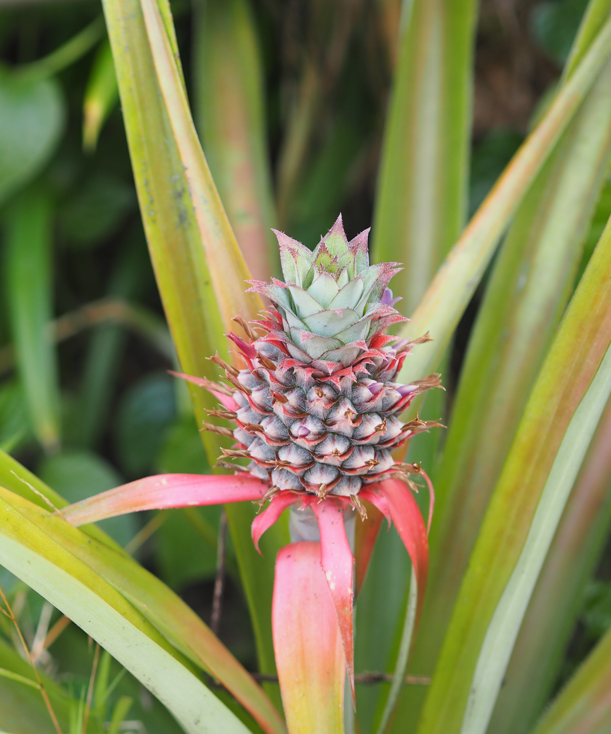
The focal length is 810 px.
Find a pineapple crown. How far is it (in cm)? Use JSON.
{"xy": [329, 298], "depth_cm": 41.6}
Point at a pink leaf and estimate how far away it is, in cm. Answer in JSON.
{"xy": [165, 494], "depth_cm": 42.9}
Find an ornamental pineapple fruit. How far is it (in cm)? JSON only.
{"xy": [321, 373], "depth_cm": 41.9}
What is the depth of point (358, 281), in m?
0.41
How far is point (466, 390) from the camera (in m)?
0.61
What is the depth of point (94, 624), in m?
0.40
